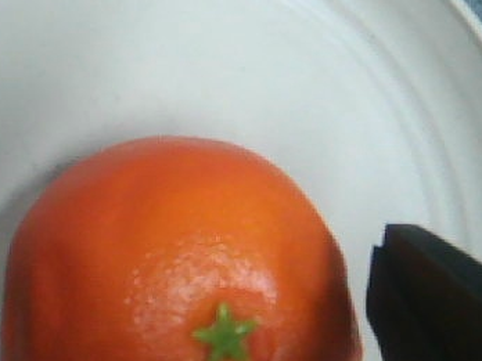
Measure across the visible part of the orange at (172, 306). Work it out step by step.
Physical size ~ 6.3 cm
Endpoints: (4, 306), (351, 306)
Apparent size = 351 - 4 = 347 px
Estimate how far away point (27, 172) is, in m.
0.169
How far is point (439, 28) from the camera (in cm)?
18.3
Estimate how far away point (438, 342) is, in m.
0.094
